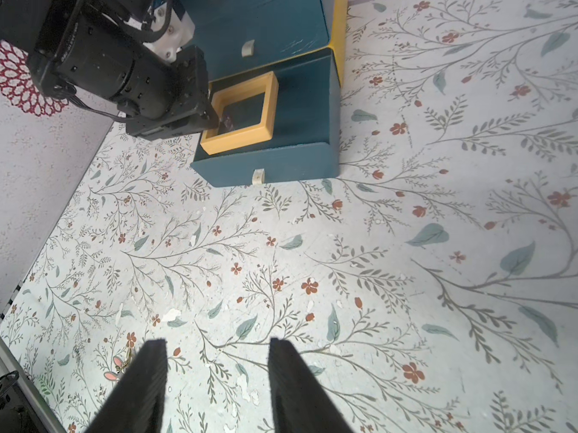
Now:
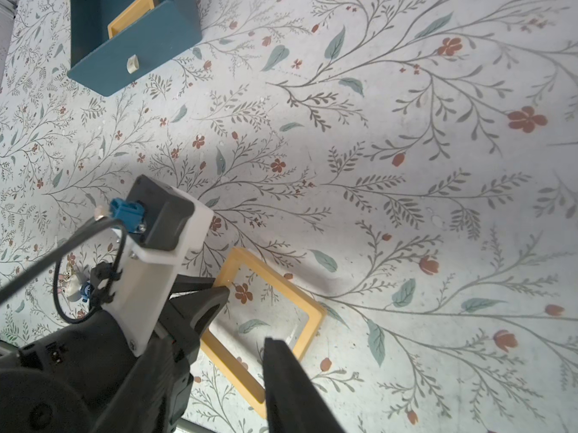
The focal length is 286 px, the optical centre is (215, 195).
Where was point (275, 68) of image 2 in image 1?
[427, 248]
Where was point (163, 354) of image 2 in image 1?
on the gripper
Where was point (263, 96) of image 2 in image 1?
[405, 274]
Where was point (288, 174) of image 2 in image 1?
[427, 393]
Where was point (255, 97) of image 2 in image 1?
[394, 270]
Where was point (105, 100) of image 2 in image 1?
[212, 187]
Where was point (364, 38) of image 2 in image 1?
[565, 269]
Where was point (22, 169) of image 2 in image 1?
[108, 214]
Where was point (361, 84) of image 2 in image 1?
[555, 329]
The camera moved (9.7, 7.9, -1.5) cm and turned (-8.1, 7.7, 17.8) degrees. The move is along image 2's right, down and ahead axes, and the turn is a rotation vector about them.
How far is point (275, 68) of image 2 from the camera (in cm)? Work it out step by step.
Same point in image 1: (427, 248)
Lens distortion: small, but non-square pixels can throw off triangulation
Estimated depth ≈ 31.3 cm
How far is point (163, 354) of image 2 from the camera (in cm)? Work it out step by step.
Same point in image 1: it moves with the camera, so can't triangulate
Estimated depth ≈ 8.7 cm
